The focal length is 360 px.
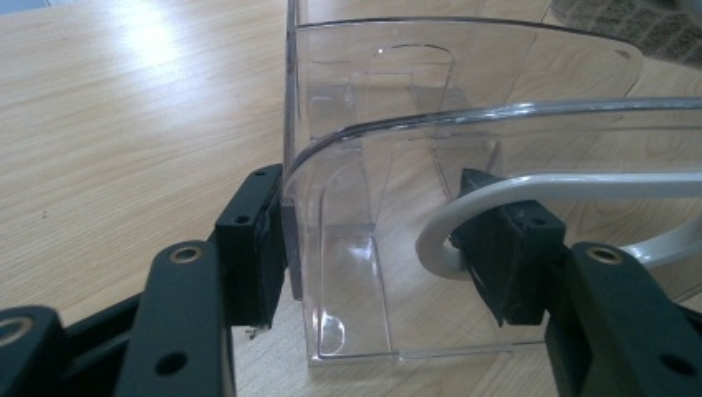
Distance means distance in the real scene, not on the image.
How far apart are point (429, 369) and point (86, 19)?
1.469ft

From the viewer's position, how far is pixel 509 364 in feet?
0.58

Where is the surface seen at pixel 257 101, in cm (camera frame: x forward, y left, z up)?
(29.6, 7.7, 8.0)

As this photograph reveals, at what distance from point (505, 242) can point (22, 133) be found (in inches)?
12.73

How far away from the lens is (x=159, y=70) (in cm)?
31.4

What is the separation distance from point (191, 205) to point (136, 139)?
80 mm

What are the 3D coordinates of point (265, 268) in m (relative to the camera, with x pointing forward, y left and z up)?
(0.082, 0.020, -0.016)

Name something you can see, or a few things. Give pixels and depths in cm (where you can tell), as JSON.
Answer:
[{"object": "clear plastic bin", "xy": [373, 248]}, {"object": "white handle", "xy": [530, 194], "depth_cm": 8.4}]

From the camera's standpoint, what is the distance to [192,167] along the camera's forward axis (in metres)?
0.24

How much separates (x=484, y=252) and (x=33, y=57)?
0.41 meters

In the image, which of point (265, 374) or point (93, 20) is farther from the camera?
point (93, 20)

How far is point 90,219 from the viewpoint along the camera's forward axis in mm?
212

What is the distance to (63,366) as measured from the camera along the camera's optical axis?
0.198 feet

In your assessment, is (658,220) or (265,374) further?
(658,220)

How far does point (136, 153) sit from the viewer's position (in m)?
0.25

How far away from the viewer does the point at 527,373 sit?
175 mm

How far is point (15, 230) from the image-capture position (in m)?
0.20

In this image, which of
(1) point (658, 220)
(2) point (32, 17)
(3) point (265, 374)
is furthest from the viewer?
(2) point (32, 17)
